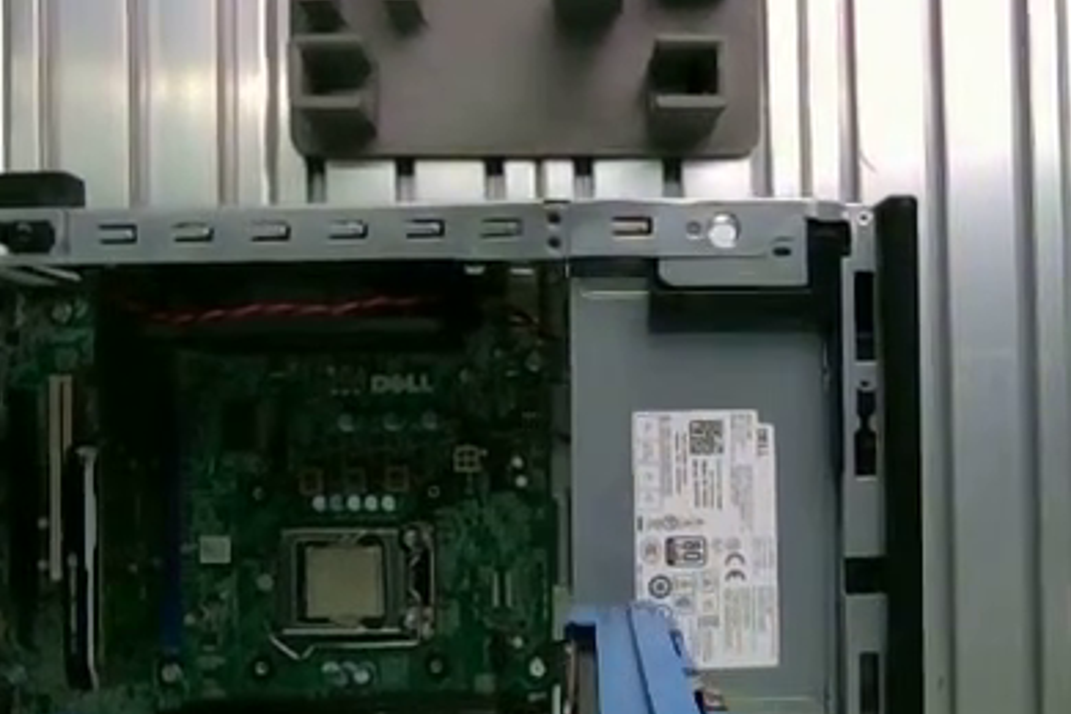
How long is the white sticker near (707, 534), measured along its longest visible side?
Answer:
About 7.6 cm
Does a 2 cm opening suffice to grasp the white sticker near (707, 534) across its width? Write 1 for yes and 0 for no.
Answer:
0
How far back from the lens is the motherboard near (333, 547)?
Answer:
About 46.0 cm
